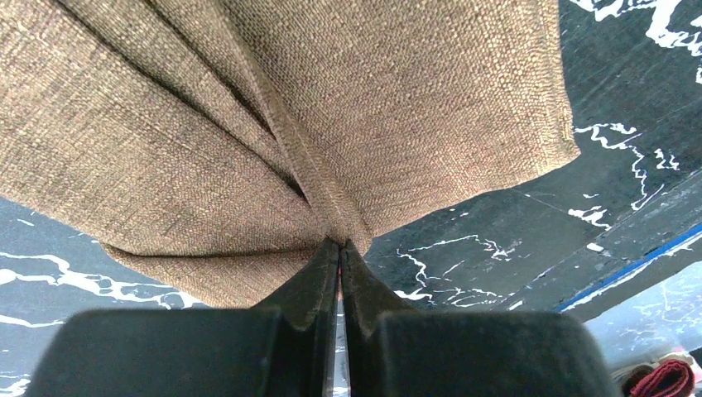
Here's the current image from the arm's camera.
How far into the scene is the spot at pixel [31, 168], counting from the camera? 3.9 inches
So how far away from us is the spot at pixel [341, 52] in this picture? 3.7 inches
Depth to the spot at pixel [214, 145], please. 4.1 inches
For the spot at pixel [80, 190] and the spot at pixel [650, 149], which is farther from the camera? The spot at pixel [650, 149]
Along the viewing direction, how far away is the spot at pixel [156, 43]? 3.3 inches
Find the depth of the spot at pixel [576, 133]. 5.7 inches
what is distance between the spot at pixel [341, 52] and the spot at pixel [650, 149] 6.1 inches
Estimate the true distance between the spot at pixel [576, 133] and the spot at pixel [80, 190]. 7.0 inches
